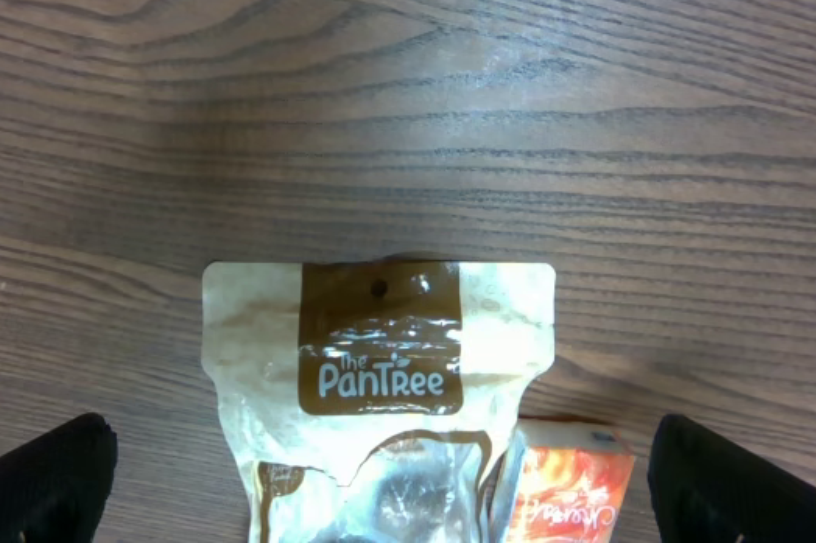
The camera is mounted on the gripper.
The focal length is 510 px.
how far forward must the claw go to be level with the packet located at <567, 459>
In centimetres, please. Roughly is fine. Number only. 9
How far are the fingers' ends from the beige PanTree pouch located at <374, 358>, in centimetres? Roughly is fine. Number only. 12
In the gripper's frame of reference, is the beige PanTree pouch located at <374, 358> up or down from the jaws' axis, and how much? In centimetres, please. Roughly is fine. 6 down
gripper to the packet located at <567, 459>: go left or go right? right
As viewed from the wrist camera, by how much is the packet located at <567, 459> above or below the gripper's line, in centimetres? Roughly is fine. 11 down
